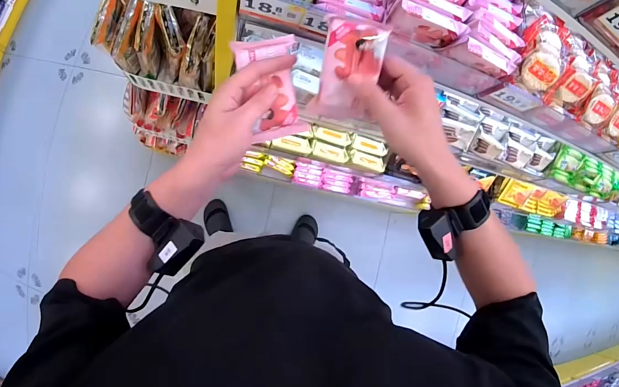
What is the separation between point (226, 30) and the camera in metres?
0.47

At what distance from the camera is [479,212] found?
1.158 feet

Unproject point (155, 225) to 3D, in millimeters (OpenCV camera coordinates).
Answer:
(-168, 38, 347)

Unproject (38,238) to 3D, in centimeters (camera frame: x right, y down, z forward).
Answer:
(-157.0, 30.8, 151.5)

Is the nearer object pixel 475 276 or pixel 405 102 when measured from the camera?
pixel 405 102

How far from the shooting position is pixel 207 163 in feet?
1.12

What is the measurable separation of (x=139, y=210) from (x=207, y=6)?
32.0 cm

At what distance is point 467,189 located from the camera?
13.59 inches

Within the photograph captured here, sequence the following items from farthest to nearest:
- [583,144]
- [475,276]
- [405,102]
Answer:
[583,144] > [475,276] > [405,102]

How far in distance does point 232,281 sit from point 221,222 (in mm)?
1147

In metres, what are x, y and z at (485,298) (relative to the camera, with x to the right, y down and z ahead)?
(0.232, 0.146, 0.396)

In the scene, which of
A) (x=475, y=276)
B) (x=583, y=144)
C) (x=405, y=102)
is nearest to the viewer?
(x=405, y=102)

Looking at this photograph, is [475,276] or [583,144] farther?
[583,144]

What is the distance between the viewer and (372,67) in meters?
0.33

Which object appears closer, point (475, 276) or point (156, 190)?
point (156, 190)

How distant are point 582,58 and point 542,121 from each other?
0.16 metres

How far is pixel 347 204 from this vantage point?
5.490ft

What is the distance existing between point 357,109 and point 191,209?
8.28 inches

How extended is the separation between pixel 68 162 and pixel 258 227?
1.36 meters

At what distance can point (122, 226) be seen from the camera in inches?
13.33

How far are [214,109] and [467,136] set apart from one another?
57.8 centimetres

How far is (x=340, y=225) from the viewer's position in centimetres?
169.5

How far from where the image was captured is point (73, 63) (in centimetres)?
141.3
